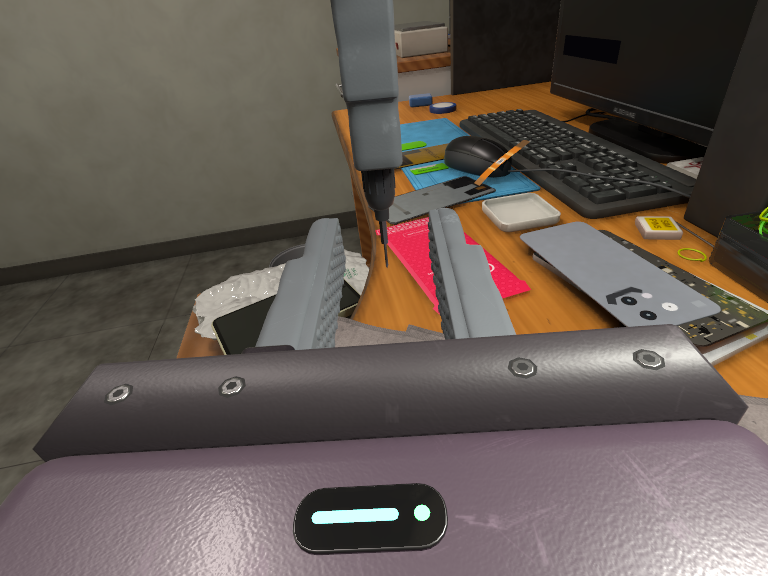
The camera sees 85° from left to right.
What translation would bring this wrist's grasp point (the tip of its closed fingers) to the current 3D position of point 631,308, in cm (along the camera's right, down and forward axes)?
(18.5, 3.5, 15.1)

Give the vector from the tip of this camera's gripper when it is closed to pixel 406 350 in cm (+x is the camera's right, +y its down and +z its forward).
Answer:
(0.4, 3.2, -8.6)

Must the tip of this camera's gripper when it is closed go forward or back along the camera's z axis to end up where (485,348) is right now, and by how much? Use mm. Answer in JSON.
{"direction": "back", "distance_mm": 87}

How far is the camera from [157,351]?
153.2 centimetres

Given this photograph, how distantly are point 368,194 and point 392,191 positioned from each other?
0.46 inches

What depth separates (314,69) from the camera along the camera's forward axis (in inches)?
70.21

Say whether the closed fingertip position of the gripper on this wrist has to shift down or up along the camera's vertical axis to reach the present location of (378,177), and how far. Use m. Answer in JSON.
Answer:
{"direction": "up", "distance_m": 0.031}

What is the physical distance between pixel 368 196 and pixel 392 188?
0.012m

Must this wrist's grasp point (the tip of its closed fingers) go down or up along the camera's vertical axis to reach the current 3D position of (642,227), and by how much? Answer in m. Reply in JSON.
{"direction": "up", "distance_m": 0.041}

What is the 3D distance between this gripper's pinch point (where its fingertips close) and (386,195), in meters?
0.043

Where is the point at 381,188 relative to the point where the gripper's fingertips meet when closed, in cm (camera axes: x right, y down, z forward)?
(-0.2, -2.6, 3.3)

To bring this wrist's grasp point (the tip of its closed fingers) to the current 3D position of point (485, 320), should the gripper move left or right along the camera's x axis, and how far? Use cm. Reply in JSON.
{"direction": "right", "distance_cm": 2.4}

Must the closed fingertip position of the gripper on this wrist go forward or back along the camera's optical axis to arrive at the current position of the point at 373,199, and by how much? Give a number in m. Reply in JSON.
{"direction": "forward", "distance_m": 0.036}

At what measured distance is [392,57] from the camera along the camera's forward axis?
152 millimetres

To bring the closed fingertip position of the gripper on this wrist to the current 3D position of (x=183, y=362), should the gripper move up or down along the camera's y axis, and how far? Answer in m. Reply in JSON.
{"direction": "down", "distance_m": 0.034}

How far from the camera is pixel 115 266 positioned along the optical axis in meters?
2.101

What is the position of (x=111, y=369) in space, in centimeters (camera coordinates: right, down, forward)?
(-5.2, 1.6, 8.0)

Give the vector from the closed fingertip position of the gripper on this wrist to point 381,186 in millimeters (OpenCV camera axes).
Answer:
(-2, -27, 32)

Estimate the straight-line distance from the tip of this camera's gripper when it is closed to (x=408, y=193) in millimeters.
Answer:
416

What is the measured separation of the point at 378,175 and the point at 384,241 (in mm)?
38
